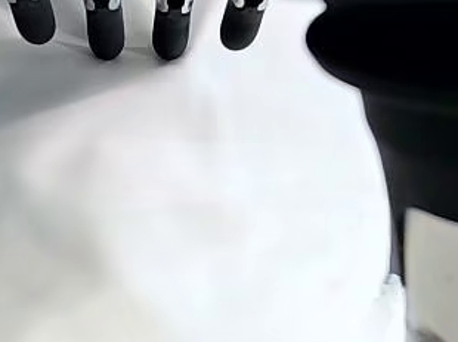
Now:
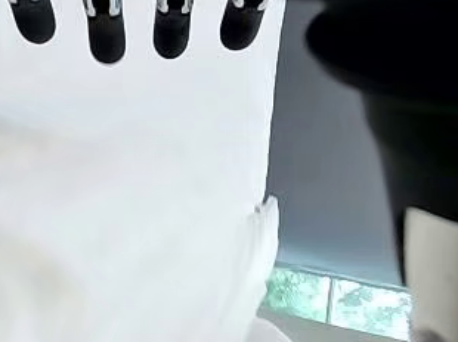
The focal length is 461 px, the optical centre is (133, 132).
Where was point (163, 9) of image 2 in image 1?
on the gripper
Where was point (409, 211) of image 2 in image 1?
on the gripper
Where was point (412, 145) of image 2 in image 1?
on the gripper
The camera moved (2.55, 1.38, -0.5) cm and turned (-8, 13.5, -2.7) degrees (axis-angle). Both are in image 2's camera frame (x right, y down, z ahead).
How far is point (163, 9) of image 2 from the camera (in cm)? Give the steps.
Same point in image 1: it moves with the camera, so can't triangulate
Depth ≈ 14.7 cm
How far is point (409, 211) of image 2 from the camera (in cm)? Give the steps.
Same point in image 1: it moves with the camera, so can't triangulate
Depth ≈ 6.8 cm
